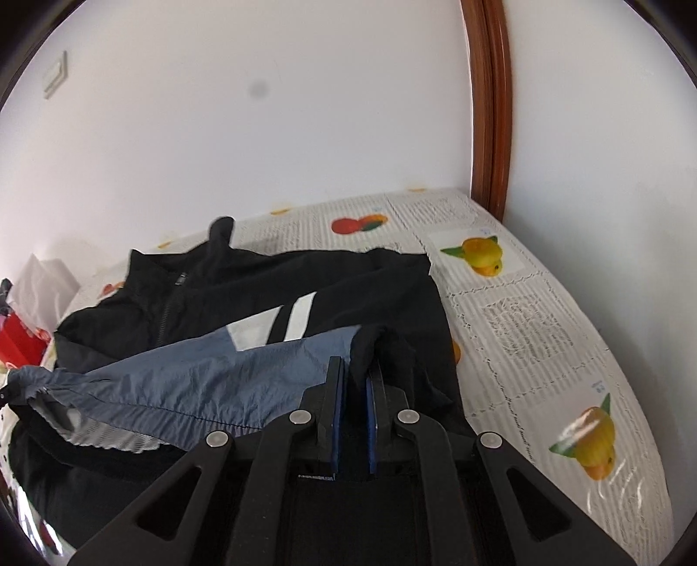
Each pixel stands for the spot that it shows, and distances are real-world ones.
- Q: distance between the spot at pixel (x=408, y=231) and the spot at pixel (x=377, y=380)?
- ~0.291 metres.
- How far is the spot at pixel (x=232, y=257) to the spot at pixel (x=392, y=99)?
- ~0.333 metres.
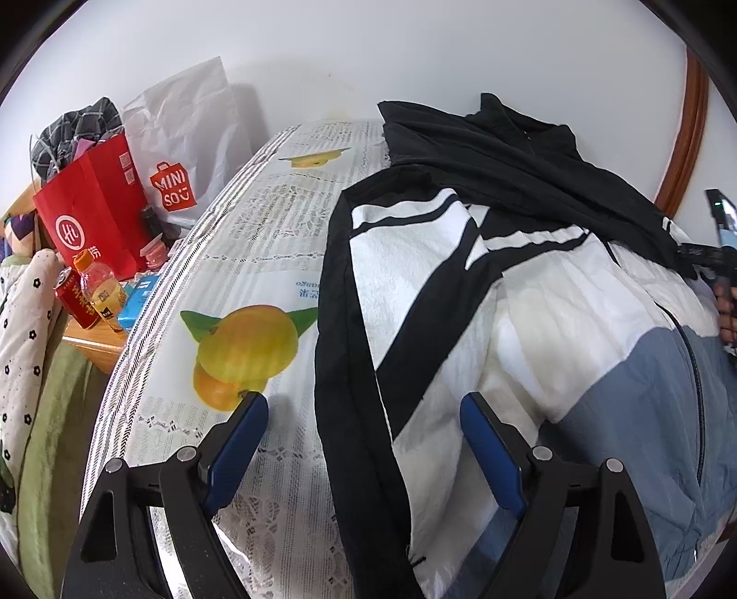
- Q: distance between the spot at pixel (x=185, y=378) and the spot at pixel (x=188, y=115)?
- ~0.431 metres.
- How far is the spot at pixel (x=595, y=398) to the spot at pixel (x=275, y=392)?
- ~0.162 metres.
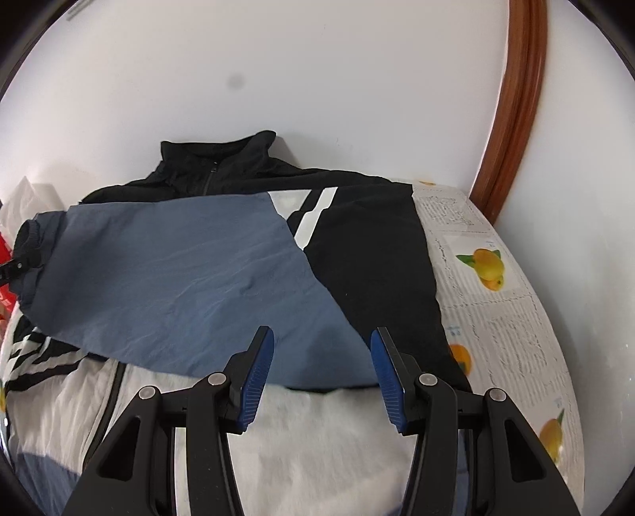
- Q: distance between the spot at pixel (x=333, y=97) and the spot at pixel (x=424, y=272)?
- ~0.319 metres.
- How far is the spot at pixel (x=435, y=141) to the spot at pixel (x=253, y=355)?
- ~0.477 metres.
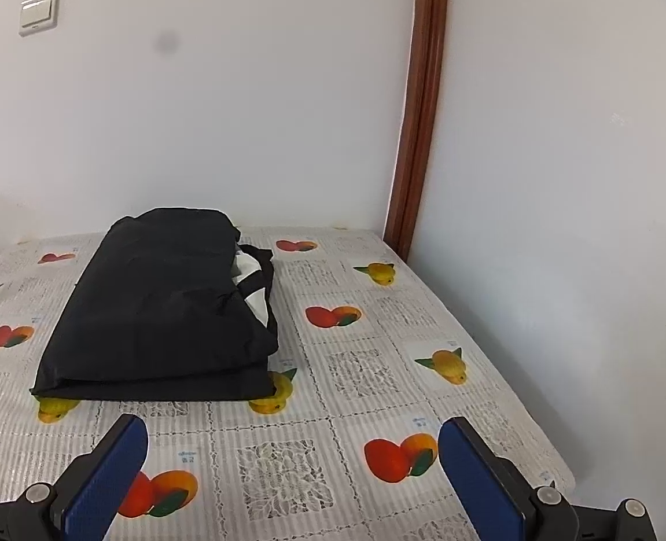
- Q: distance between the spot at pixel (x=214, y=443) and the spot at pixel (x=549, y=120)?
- ~0.611 metres.
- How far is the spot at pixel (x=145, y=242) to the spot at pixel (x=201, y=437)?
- ~0.313 metres.
